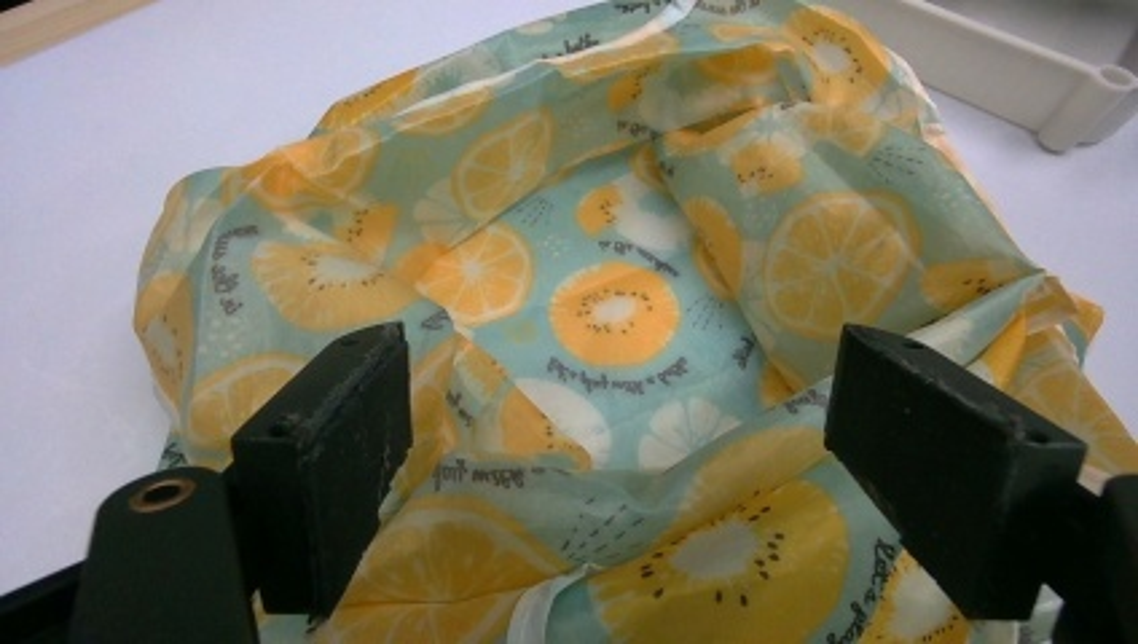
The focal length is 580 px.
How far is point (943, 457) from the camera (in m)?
0.072
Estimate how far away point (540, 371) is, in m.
0.206
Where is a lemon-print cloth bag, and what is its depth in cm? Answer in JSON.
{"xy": [653, 189], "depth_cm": 24.8}
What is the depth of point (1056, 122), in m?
0.267
